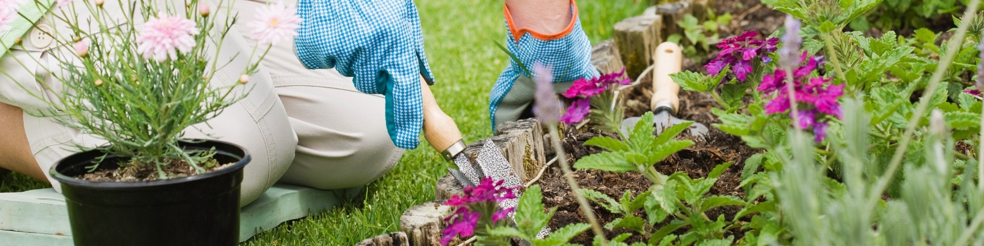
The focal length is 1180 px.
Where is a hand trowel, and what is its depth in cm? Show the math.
Location: (455, 147)
Edges: (420, 83), (517, 194)
Size in the image = √((517 - 420)² + (194 - 83)²) = 147 px
Real size ≈ 15.1 cm
Depth = focal length · real size / size in the image = 1180 · 15.1 / 147 = 121.2 cm
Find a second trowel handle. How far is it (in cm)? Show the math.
Location: (439, 126)
Edges: (420, 80), (453, 156)
Size in the image = √((453 - 420)² + (156 - 80)²) = 83 px
Real size ≈ 8.4 cm
Depth = focal length · real size / size in the image = 1180 · 8.4 / 83 = 119.4 cm
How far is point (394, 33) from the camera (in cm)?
113.8
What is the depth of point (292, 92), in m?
1.461
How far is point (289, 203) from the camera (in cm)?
141.1
